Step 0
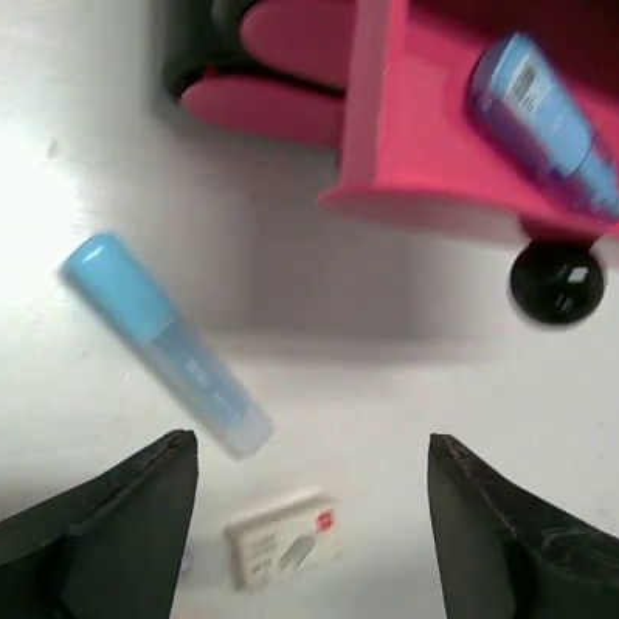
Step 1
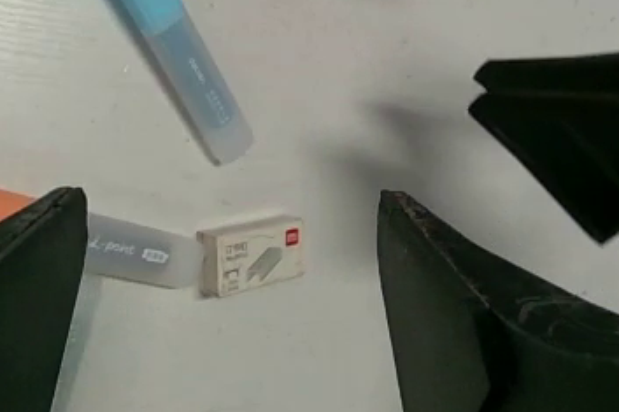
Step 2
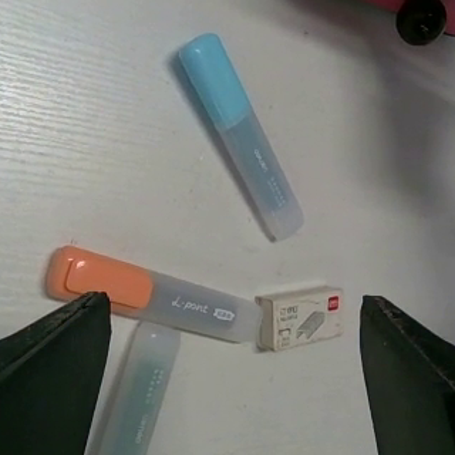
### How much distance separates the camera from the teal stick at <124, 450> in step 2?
It's about 264 mm away.

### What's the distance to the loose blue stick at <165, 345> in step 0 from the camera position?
I'd say 259 mm.

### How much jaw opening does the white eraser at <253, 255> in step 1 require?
About 32 mm, judging by the image.

